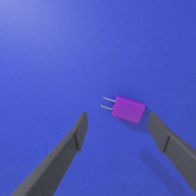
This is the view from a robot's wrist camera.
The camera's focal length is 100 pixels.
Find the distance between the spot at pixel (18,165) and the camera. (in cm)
20.3 cm

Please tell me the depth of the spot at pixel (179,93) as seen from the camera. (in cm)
13.7 cm

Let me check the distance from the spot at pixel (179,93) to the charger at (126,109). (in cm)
8.9 cm

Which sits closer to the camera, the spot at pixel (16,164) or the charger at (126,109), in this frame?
The charger at (126,109)

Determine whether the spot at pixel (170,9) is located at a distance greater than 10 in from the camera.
No

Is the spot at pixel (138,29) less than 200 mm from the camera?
Yes

